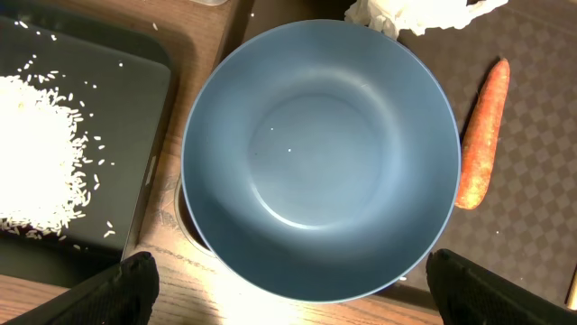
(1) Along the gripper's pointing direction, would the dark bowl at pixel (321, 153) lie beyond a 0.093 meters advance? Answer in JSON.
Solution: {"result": true}
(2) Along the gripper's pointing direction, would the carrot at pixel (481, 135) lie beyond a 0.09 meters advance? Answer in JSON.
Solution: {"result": true}
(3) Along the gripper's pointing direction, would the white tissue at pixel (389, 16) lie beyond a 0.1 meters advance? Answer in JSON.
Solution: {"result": true}
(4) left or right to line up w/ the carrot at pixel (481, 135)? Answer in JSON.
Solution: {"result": "right"}
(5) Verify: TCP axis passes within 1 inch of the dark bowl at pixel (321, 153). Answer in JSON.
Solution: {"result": false}
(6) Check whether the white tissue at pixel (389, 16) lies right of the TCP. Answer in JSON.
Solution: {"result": true}
